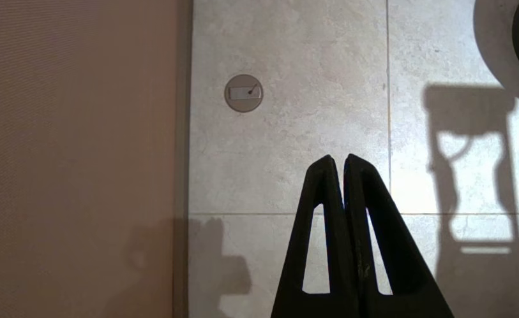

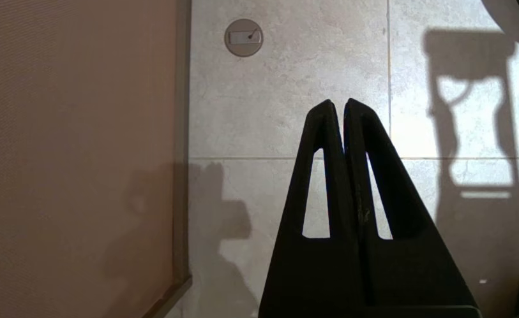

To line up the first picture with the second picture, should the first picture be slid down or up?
Up
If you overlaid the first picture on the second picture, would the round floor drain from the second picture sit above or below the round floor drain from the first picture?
Above
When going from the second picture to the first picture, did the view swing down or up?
Up
